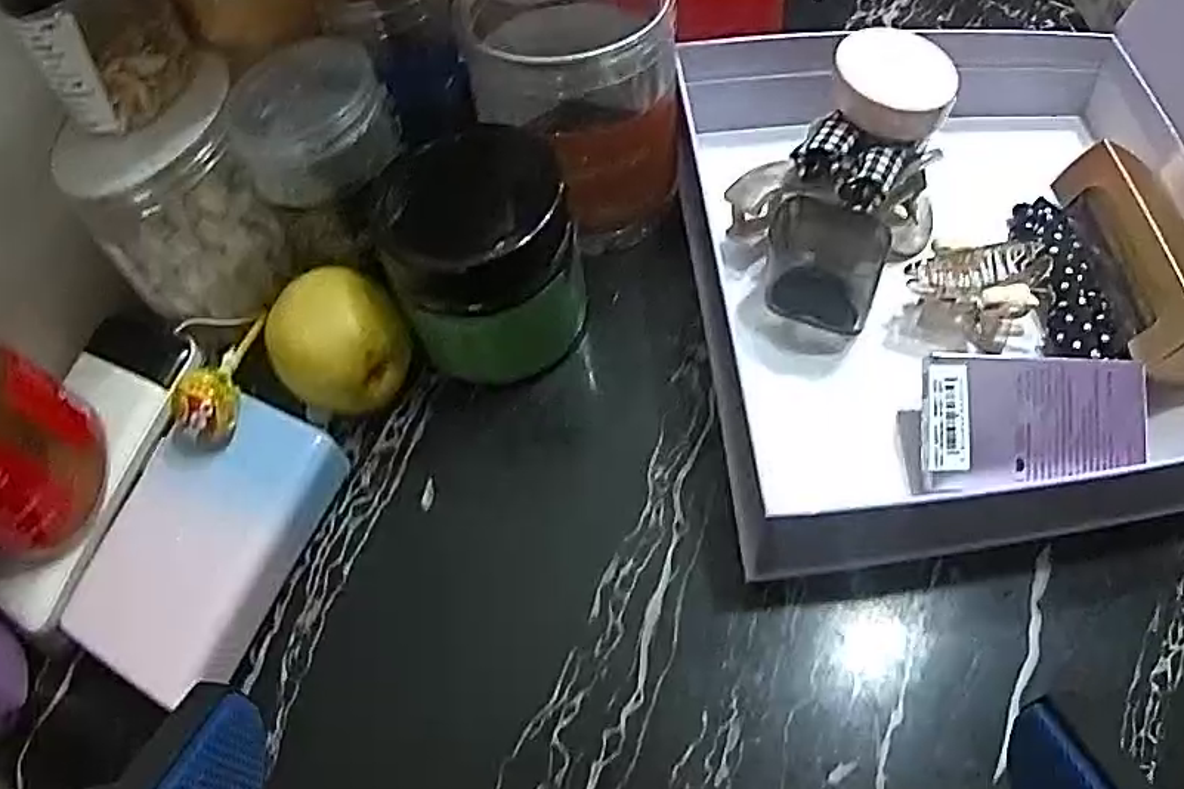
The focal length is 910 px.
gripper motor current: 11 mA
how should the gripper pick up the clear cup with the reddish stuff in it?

gently, keeping it upright

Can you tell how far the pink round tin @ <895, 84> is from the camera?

Looks like 32.3 centimetres.

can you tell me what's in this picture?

a dark marbled counter with jars and containers, a yellow fruit and a pastel box on the left, and an open box holding hair clips and a few small items on the right.

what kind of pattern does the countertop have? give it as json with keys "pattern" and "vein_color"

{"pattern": "marbled", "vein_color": "white"}

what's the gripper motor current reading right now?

11 mA

